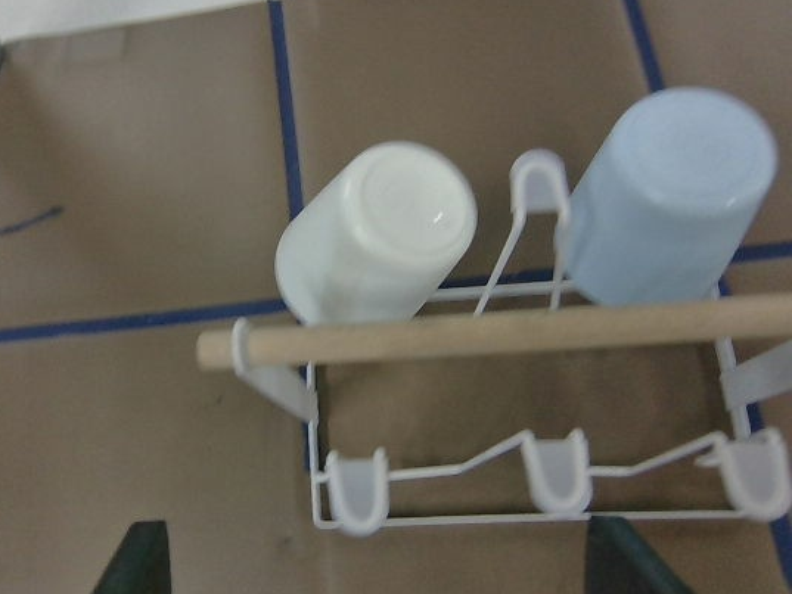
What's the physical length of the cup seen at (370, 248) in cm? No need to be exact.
10

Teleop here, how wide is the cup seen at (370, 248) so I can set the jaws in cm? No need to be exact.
6

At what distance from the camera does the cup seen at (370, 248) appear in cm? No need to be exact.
26

